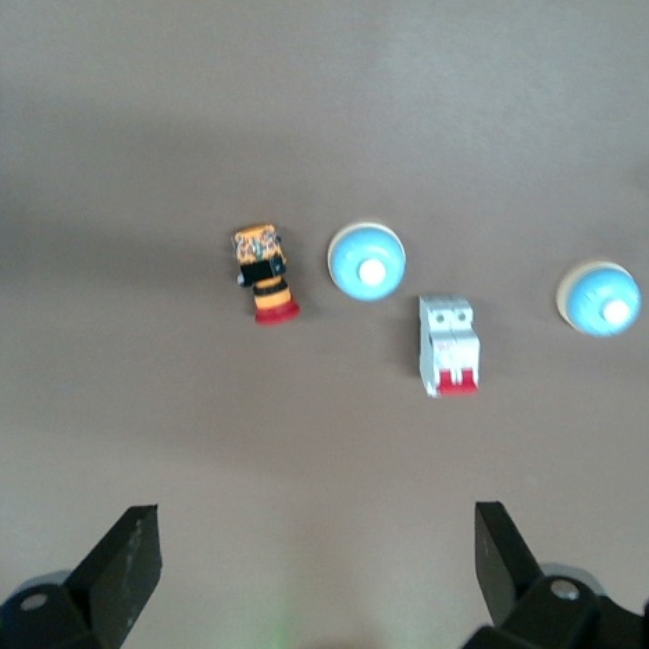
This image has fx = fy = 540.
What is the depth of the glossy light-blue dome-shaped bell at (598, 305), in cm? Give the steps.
Physical size ~ 6.2 cm
Edges: (598, 261), (598, 335)
Size in pixels = 335 - 261 = 74 px
Depth = focal length * physical size / size in pixels = 540 * 6.2 / 74 = 45.2 cm
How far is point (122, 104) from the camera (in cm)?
40.0
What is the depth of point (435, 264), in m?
0.456
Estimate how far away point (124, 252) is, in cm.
44.0
